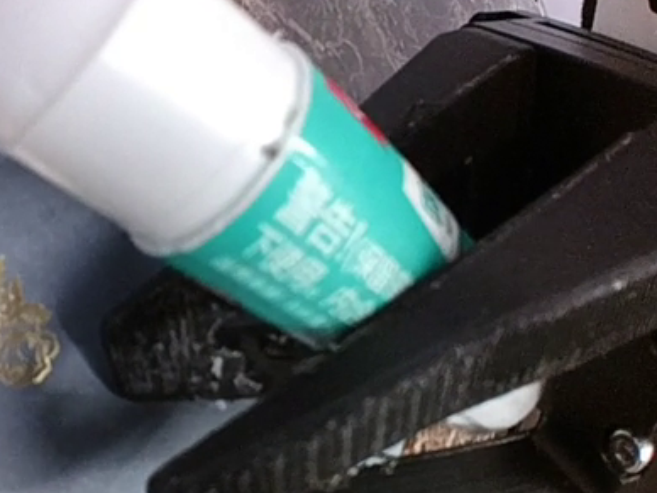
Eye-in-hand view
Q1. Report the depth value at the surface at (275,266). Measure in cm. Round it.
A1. Roughly 5 centimetres

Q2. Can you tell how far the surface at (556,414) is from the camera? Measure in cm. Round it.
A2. Roughly 8 centimetres

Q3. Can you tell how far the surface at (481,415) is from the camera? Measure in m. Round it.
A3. Roughly 0.08 metres

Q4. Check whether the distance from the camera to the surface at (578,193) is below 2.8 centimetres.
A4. No

